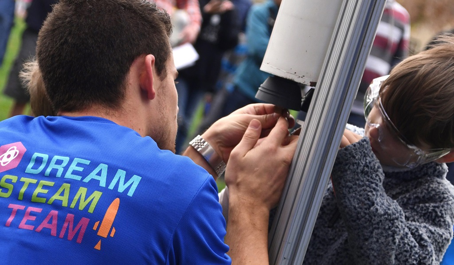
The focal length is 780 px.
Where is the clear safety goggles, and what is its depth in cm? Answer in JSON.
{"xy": [392, 132], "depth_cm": 111.9}
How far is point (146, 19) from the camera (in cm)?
107.5
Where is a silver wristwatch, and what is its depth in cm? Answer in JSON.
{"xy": [209, 154], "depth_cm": 126.1}
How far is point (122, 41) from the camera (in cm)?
104.1
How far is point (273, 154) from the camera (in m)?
1.089
